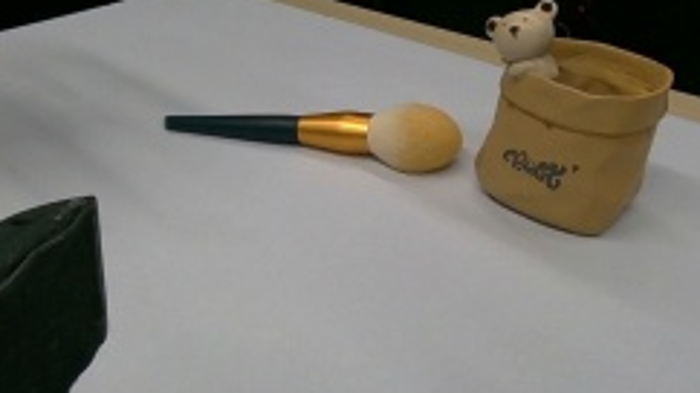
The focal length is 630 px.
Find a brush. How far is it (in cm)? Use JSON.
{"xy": [409, 134], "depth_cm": 35.3}
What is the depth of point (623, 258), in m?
0.297
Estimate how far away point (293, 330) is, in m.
0.261
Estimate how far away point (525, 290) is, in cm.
28.0
